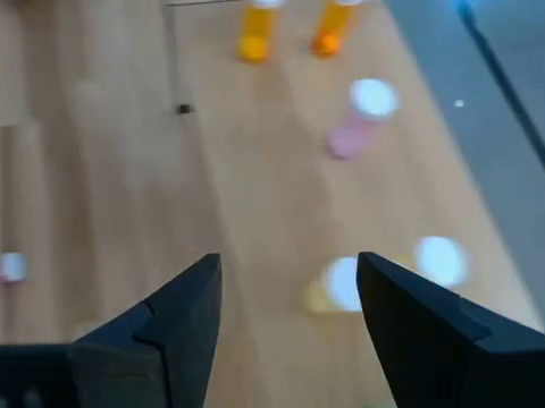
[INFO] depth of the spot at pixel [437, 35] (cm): 178.2
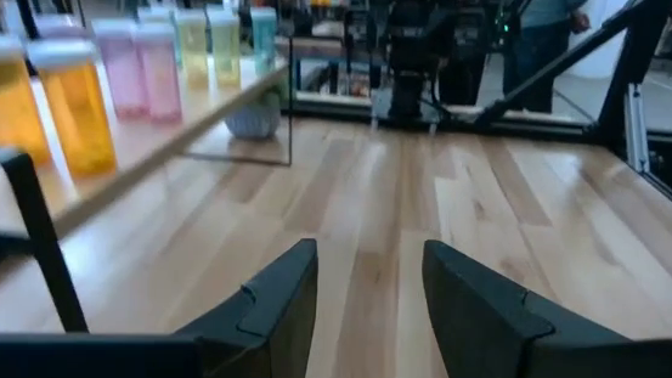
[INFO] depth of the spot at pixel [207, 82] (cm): 38.0
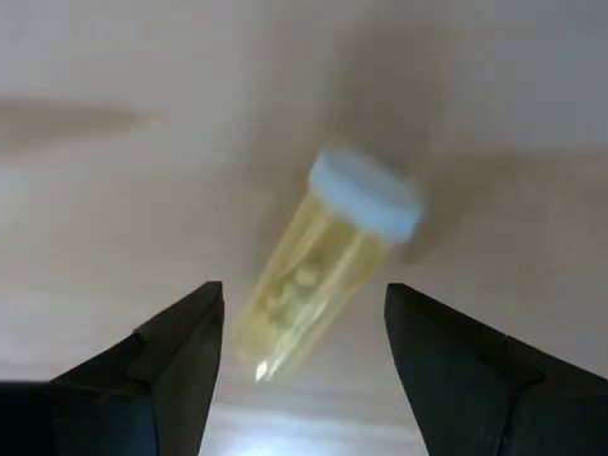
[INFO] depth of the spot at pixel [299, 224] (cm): 11.7
